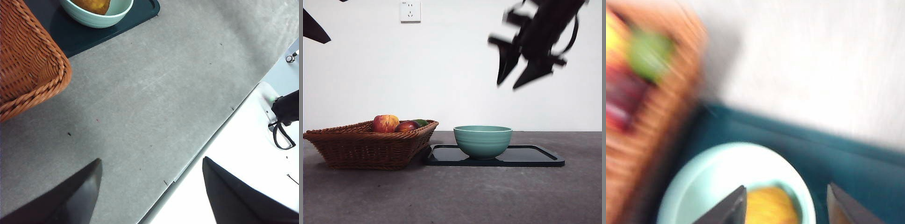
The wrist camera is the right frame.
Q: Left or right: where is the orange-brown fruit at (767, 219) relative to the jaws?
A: left
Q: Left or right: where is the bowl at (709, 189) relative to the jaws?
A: left
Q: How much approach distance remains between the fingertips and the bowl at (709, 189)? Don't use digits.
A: eleven centimetres
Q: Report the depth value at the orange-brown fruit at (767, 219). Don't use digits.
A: twenty-two centimetres
